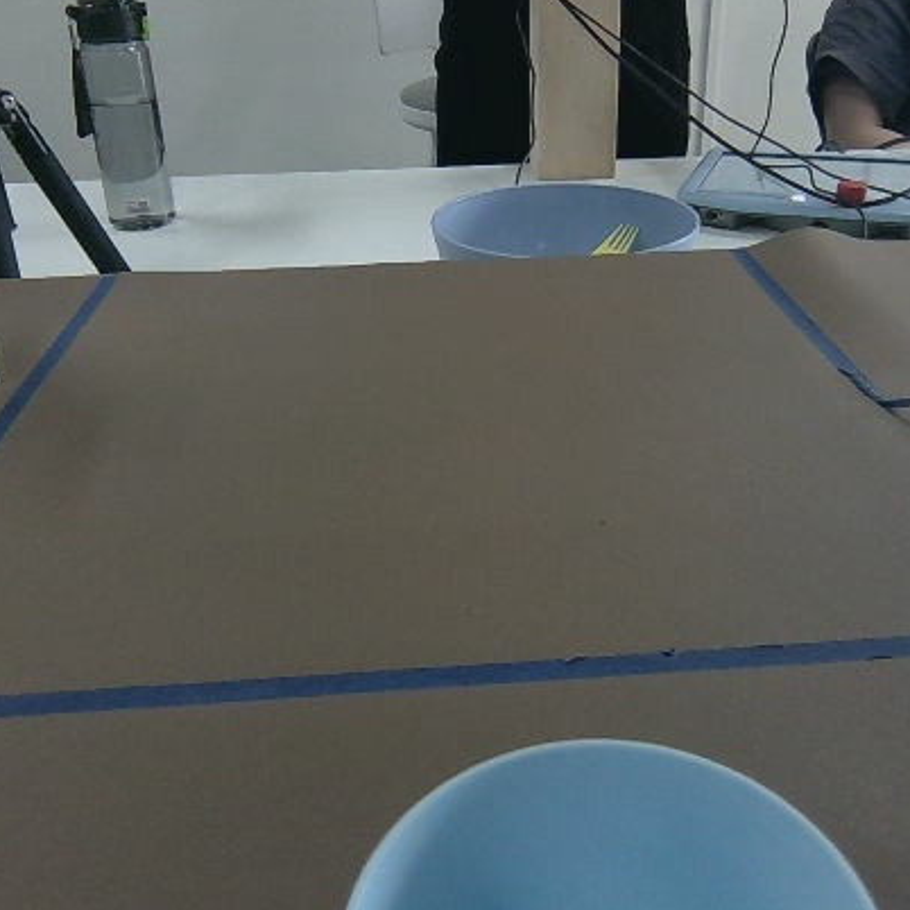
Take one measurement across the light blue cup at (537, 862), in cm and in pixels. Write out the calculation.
Actual size ~ 7.3 cm
Endpoints: (370, 862), (845, 862)
Size in the image = 845 - 370 = 475 px
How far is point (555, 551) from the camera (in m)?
0.386
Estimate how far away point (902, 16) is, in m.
1.594
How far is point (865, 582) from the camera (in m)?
0.365
